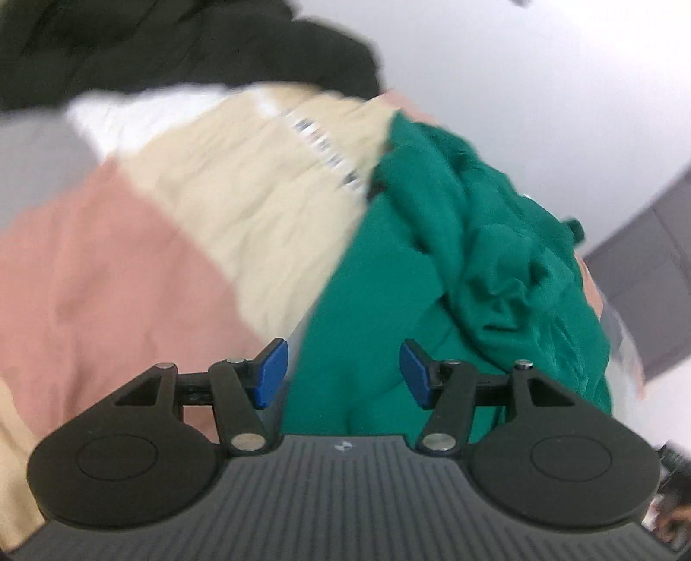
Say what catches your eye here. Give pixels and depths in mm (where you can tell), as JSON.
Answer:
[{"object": "grey door", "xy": [648, 281]}, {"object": "black garment", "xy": [173, 48], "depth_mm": 298}, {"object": "large green sweatshirt", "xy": [454, 268], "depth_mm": 321}]

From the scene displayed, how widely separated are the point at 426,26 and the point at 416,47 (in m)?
0.13

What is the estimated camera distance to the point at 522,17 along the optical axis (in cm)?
100.2

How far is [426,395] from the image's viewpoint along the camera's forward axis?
0.10 metres

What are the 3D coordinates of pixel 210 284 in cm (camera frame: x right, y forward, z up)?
(-9.4, 21.0, -1.2)

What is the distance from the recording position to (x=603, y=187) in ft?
4.39

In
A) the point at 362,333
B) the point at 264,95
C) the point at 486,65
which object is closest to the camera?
the point at 362,333

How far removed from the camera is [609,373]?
1.841 feet

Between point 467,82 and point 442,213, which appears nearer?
point 442,213

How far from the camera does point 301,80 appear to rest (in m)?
0.42

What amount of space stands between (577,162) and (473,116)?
63.2 cm

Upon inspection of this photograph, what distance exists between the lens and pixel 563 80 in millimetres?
1115

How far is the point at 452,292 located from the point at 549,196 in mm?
1662

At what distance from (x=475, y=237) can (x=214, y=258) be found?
0.27 m

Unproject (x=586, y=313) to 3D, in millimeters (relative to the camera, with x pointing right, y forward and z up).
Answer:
(402, 426, -76)

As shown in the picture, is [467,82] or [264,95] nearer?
[264,95]

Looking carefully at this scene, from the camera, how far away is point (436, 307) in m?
0.31

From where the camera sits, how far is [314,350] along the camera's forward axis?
230 millimetres
